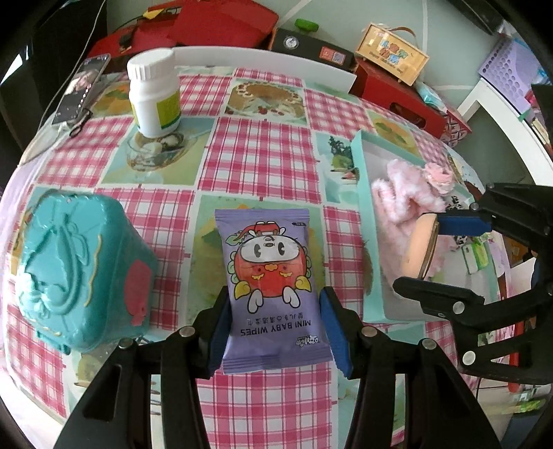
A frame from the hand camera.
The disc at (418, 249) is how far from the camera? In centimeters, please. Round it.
approx. 12 centimeters

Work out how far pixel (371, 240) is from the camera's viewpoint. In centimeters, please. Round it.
approx. 17 centimeters

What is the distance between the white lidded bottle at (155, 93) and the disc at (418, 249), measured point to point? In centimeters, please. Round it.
approx. 26 centimeters

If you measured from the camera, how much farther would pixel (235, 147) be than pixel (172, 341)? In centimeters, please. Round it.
approx. 15 centimeters

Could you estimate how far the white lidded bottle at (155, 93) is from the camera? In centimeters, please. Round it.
approx. 15 centimeters

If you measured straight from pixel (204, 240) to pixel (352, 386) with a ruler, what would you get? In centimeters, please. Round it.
approx. 18 centimeters

